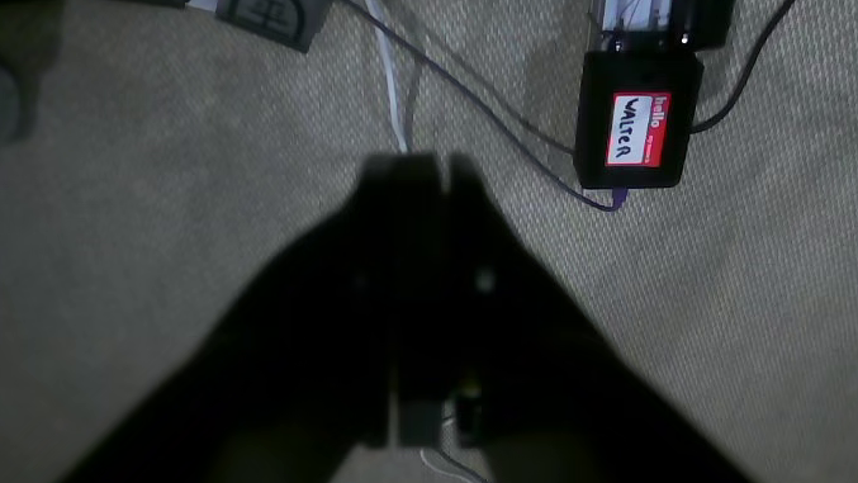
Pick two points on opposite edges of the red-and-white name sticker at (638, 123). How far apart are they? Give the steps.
True span ≈ 6.9 cm
Edge pixels: (633, 166), (643, 92)
Apparent span = sqrt((643 - 633)^2 + (166 - 92)^2) = 75 px
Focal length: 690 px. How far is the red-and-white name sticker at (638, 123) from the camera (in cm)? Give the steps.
Distance from the camera = focal length * true span / apparent span = 690 * 6.9 / 75 = 63.5 cm
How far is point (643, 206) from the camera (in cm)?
72.4
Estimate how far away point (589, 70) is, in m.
0.620
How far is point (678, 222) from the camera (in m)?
0.731
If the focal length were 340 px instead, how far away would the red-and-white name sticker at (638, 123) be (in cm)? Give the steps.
Distance from the camera = focal length * true span / apparent span = 340 * 6.9 / 75 = 31.3 cm
